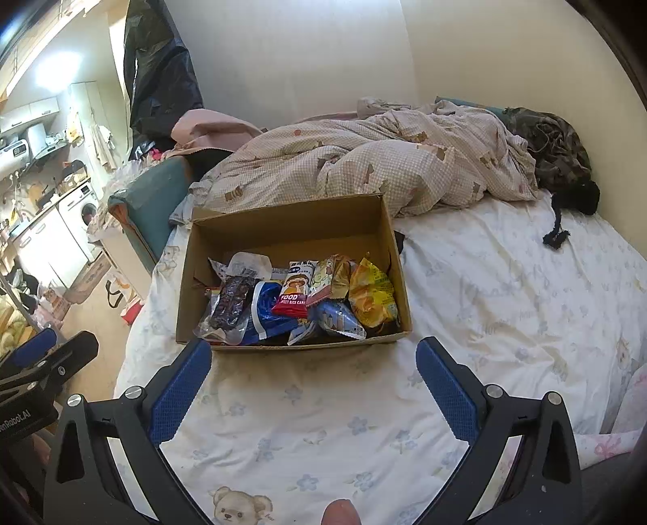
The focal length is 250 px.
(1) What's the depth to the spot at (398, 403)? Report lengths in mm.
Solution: 247 mm
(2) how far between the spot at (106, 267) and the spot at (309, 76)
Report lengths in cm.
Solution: 233.1 cm
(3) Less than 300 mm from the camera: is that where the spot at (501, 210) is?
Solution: no
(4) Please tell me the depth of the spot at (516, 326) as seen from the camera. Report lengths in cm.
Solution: 25.6 cm
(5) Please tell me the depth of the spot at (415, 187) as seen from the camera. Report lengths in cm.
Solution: 46.4 cm
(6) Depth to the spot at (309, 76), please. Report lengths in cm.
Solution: 128.5 cm
